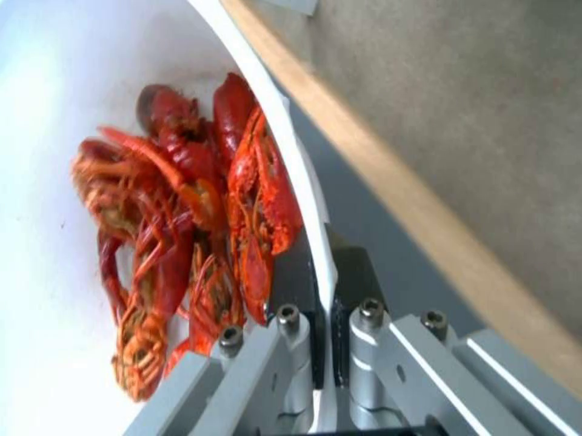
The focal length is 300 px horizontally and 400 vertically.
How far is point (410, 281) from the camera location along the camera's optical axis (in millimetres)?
235

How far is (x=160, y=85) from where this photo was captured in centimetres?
17.7

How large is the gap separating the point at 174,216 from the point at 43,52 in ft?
0.308

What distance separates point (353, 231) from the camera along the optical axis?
0.261 meters

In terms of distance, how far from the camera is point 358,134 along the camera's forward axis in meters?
0.250

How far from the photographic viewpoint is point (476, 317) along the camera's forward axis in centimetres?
20.9

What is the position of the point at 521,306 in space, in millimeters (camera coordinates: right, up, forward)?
(155, -45, 197)

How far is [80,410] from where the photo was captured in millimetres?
187

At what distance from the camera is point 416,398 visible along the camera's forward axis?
71mm

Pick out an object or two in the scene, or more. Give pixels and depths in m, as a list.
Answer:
- shrimp [182,231]: 0.171 m

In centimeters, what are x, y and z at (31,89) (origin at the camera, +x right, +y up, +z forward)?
(-14.5, 5.4, 16.3)

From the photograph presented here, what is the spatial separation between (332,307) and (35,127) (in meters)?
0.189

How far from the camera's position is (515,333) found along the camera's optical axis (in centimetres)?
19.6

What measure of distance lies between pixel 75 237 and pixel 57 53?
0.086 meters

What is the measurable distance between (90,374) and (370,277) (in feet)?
0.638

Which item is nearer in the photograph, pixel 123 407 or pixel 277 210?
pixel 277 210

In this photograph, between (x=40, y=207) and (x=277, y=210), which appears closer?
(x=277, y=210)

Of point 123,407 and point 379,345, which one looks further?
point 123,407
